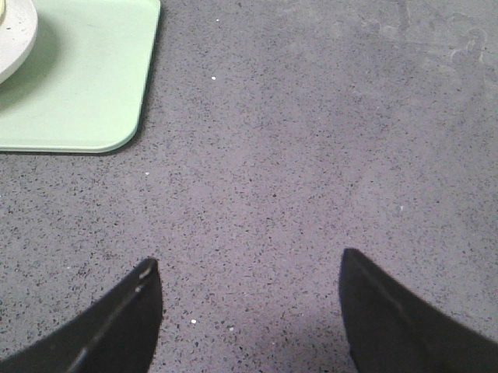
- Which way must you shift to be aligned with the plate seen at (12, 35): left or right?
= left
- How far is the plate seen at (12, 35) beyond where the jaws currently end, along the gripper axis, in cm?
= 33.4
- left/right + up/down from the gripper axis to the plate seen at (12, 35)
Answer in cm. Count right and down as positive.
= [-25.3, -6.9]
